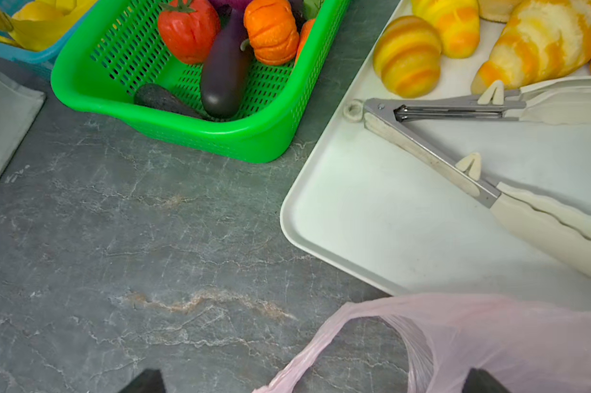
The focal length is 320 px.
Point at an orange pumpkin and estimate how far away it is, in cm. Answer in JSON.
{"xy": [270, 24], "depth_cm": 34.6}
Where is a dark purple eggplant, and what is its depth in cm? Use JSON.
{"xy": [222, 84], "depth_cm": 34.0}
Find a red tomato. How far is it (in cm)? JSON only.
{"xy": [187, 22], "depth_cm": 37.4}
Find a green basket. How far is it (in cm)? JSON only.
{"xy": [114, 56], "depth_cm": 36.9}
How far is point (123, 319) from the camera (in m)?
0.307
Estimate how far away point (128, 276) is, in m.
0.327
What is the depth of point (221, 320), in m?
0.286
